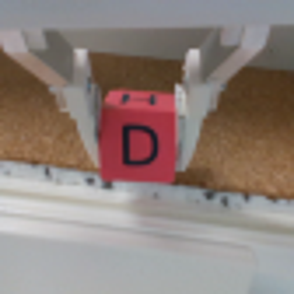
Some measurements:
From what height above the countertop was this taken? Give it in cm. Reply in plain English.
The camera is at 12.6 cm.
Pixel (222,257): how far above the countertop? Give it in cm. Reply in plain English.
It's 0.0 cm up.
